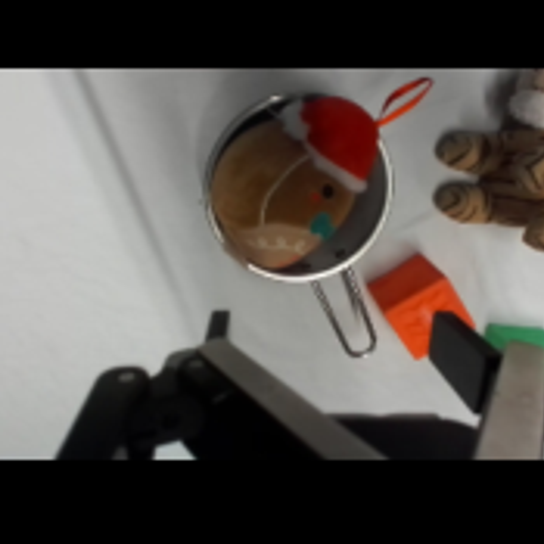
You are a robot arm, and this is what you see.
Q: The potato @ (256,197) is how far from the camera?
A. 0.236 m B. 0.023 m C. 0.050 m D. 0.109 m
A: A
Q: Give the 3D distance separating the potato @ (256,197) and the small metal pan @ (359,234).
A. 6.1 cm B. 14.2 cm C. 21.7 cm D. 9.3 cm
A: D
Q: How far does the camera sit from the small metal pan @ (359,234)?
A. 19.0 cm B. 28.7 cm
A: B
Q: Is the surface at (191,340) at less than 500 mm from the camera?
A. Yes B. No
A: A
